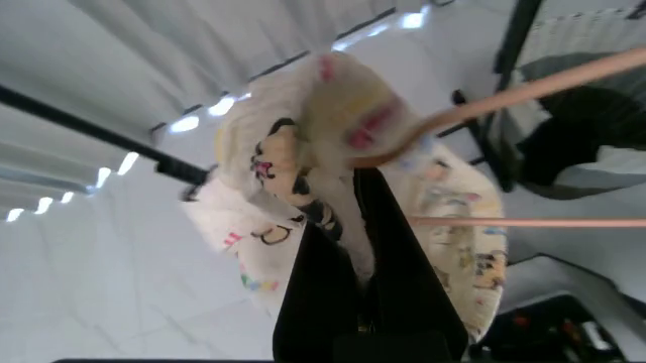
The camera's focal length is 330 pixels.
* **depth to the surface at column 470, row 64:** 122 centimeters.
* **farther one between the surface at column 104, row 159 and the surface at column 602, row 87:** The surface at column 104, row 159.
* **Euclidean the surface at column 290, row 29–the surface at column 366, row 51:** 32 centimeters.
